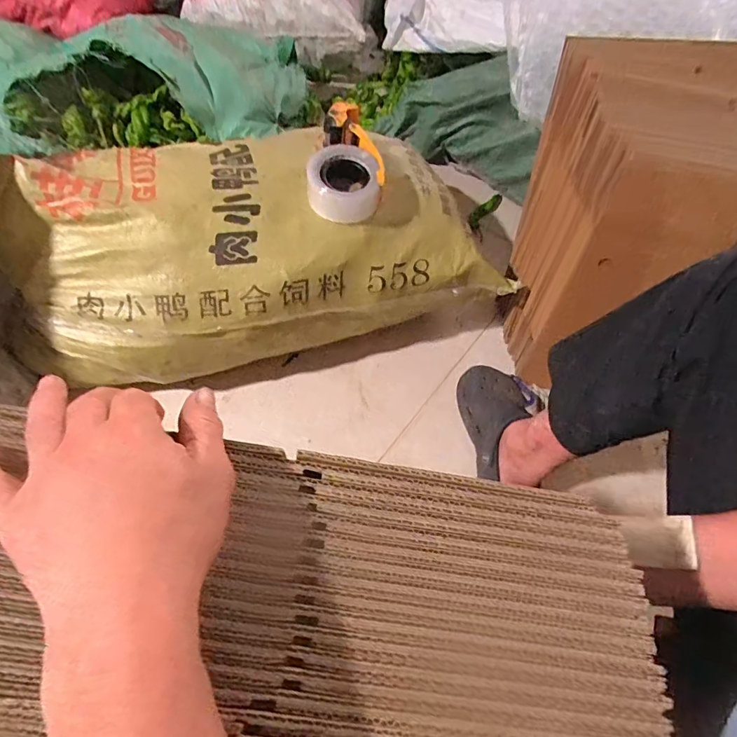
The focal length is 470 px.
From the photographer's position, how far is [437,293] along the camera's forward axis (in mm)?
815

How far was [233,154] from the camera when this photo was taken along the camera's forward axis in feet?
2.433

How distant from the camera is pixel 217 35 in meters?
0.983

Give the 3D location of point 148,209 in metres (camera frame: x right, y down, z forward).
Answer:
(-0.311, -0.225, 0.668)

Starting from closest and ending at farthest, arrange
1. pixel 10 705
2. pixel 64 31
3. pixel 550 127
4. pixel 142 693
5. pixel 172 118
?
1. pixel 142 693
2. pixel 10 705
3. pixel 550 127
4. pixel 172 118
5. pixel 64 31

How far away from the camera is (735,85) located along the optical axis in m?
0.652

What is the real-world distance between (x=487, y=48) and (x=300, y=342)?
0.774 meters

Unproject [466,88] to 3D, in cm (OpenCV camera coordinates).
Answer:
(21.2, -60.3, 101.9)

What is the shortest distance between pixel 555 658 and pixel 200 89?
3.306 ft

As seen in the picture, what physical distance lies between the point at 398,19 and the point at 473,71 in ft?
0.758

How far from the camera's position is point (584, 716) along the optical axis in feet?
0.743

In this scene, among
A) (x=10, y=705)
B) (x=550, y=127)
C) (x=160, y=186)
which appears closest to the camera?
(x=10, y=705)

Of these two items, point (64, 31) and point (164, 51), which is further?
point (64, 31)

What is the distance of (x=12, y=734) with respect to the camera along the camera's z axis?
203mm

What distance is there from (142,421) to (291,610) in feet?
0.397

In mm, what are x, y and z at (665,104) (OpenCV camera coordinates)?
(399, -354, 635)

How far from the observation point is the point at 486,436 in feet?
2.495

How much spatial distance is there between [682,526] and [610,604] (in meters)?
0.166

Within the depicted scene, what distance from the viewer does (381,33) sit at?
127.1cm

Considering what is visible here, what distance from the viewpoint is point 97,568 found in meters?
0.184

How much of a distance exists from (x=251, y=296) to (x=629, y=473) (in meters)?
0.703

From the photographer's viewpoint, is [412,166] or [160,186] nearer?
[160,186]

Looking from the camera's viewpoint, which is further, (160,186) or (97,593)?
(160,186)
